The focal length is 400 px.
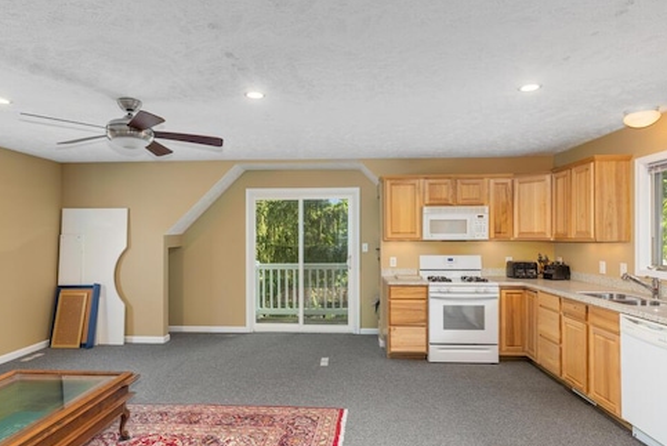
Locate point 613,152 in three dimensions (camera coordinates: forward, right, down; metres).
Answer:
(4.14, 2.80, -0.70)

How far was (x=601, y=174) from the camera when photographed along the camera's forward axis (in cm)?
399

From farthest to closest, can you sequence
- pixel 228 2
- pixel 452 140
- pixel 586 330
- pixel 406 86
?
pixel 452 140, pixel 586 330, pixel 406 86, pixel 228 2

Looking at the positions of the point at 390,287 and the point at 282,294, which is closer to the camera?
the point at 390,287

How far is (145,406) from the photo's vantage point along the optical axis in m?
3.30

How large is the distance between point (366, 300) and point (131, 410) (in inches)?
136

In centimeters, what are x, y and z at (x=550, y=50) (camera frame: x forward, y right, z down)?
(230, 120, -96)

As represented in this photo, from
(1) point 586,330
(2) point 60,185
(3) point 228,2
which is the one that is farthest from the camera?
(2) point 60,185

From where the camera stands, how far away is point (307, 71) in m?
2.53

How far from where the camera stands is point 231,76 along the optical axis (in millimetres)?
2601

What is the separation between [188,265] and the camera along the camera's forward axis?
5971mm

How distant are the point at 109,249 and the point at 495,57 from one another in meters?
5.17

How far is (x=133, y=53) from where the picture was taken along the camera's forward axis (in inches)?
88.2

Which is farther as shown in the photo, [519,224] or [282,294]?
[282,294]

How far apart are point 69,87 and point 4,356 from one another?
3.56m

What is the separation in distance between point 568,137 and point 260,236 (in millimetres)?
4110

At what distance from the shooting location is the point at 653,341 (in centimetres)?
265

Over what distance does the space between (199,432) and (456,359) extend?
9.65 feet

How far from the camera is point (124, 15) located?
187 cm

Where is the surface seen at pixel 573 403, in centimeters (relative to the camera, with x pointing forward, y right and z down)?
(349, 205, 155)

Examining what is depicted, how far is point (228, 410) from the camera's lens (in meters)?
3.25

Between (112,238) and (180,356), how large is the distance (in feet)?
6.40

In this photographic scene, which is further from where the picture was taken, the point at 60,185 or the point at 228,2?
the point at 60,185
